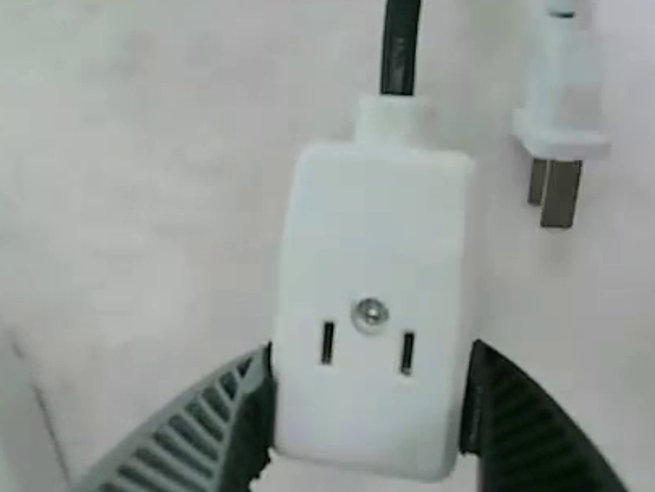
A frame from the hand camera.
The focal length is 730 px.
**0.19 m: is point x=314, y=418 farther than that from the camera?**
Nope

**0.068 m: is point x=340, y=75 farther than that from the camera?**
Yep

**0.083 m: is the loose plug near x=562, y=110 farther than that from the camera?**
Yep

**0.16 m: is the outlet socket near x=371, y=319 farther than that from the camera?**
Nope

